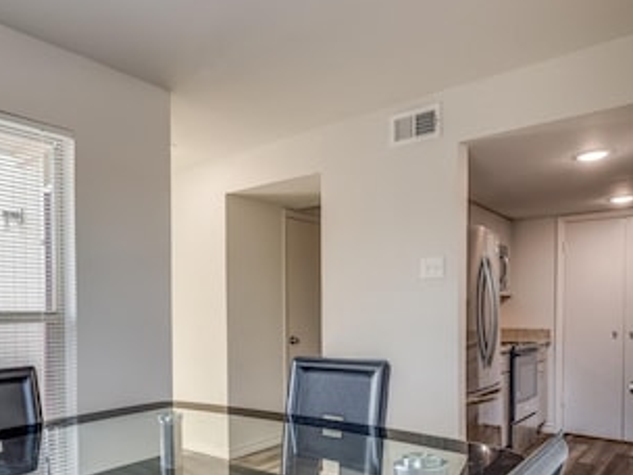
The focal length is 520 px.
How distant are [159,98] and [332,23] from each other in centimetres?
107

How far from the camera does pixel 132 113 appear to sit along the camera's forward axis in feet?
9.09

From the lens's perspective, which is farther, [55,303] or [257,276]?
[257,276]

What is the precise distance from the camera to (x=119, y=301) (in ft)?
8.36

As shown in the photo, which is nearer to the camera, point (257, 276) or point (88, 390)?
point (88, 390)

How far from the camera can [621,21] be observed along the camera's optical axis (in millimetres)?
2685

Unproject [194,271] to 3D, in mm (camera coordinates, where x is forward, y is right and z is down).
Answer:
(4284, -1064, 304)

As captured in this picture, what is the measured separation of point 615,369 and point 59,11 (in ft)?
17.4

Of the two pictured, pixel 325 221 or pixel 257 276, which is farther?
pixel 257 276

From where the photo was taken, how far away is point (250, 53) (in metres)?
2.65

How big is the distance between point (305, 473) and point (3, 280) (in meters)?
1.58

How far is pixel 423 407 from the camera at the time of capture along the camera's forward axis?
305 cm

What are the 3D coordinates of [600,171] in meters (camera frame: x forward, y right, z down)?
(4.16, 1.88, -0.40)

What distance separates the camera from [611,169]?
13.5 ft

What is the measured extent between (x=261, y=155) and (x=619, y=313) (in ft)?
11.8

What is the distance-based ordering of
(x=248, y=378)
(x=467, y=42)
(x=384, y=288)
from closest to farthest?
(x=467, y=42) < (x=384, y=288) < (x=248, y=378)

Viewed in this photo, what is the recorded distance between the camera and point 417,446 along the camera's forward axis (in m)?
1.74

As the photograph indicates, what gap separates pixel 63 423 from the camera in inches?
72.8

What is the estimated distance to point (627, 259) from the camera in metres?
5.35

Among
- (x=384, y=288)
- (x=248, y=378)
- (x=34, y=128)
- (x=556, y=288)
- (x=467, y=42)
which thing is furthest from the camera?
(x=556, y=288)

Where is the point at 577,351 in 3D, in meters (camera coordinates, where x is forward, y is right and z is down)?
(5.43, 2.39, 1.13)

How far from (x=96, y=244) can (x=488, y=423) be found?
2.97 m

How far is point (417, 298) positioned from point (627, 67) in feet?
4.65
